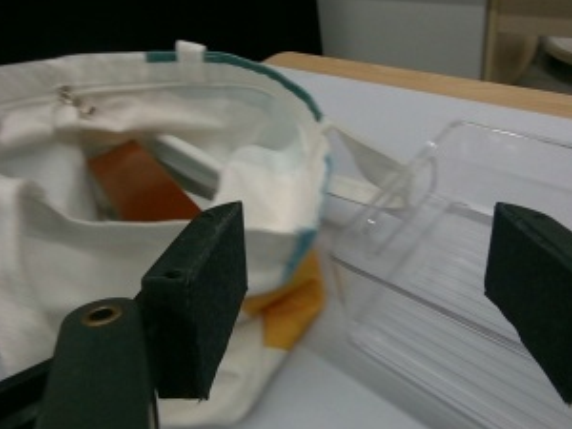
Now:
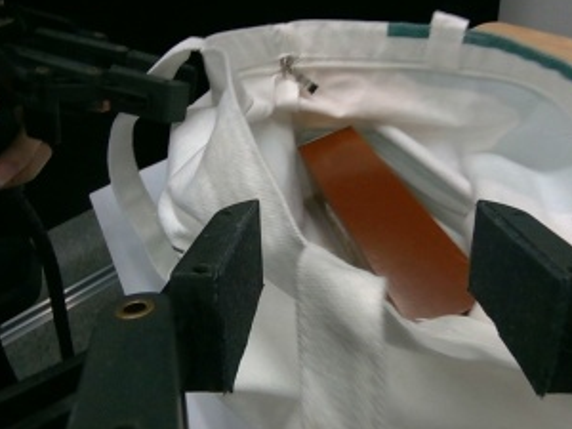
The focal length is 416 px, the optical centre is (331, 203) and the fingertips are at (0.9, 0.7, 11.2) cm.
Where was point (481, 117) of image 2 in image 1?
[237, 118]
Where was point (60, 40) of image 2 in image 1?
out of view
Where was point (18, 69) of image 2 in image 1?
out of view
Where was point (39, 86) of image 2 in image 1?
out of view
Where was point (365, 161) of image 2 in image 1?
[148, 166]
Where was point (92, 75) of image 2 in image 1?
out of view
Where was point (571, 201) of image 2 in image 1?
[291, 164]
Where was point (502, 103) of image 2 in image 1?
[248, 105]
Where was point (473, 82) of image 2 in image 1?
[223, 91]
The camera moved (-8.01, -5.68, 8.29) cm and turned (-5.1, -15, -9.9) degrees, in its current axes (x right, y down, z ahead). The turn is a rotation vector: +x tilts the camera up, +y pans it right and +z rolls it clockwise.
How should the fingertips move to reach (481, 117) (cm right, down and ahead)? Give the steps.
Same point in image 1: (237, 118)
Lens distortion: small
With the camera's turn undone = (237, 118) rotated by (5.1, 15, 9.9) degrees = (365, 75)
Shift in x = 365 − 481 = -116 px
Pixels from centre = 365 − 331 = 34 px
Depth = (focal length × move right − pixels from centre × move ahead) / shift = (416 × (-8.01) − 34 × 8.29) / (-116) = (-3332.16 − 281.86) / (-116) = -3614.02 / (-116) = 31.2 cm
Right of the camera = (x − centre x) × depth / focal length = (481 − 331) × 31.2 / 416 = 11.2 cm
Down from the camera = (y − centre y) × depth / focal length = (117 − 203) × 31.2 / 416 = -6.4 cm
Offset = (right, down, depth) − fingertips = (11.2, -6.4, 31.2) − (0.9, 0.7, 11.2) = (10.3, -7.1, 20.0) cm
Is that point where the fingertips would close? no
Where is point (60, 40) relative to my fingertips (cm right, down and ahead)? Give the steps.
Same point in image 1: out of view, so can't triangulate
Depth by eye ≈ 23.5 cm
Right of the camera ≈ -15.5 cm
Down from the camera ≈ -9.3 cm
Offset = (right, down, depth) − fingertips = (-15.5, -9.3, 23.5) − (0.9, 0.7, 11.2) = (-16.4, -10.0, 12.3) cm
Is that point where the fingertips would close? no
